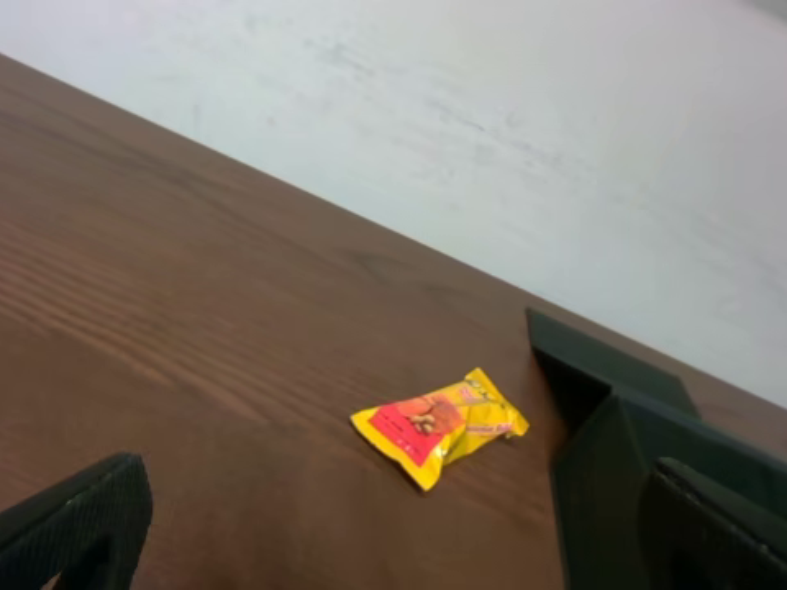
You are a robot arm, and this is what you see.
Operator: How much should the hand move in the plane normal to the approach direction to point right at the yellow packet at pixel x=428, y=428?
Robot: 2.3 centimetres to the right and 14.5 centimetres down.
